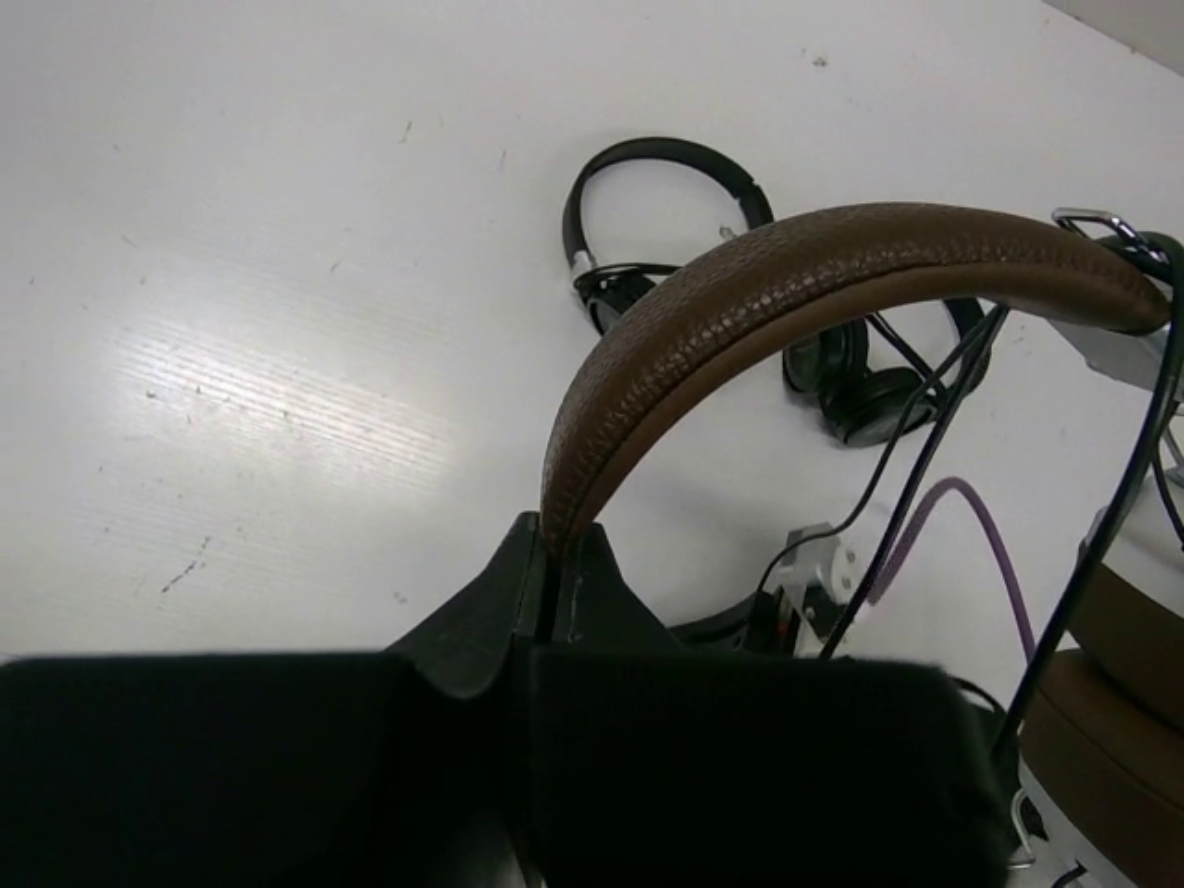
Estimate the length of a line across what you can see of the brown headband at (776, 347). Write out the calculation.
Actual size ≈ 8.6 cm
Opposite edges: (552, 433), (1071, 235)
Apparent size = √((1071 - 552)² + (433 - 235)²) = 555 px
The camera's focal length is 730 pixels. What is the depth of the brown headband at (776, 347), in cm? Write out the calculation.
Depth = focal length × actual size / apparent size = 730 × 8.6 / 555 = 11.3 cm
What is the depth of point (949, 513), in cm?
56.1
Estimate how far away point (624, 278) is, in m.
0.452
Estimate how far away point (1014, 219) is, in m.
0.110
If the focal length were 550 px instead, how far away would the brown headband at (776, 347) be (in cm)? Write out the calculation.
Depth = focal length × actual size / apparent size = 550 × 8.6 / 555 = 8.5 cm
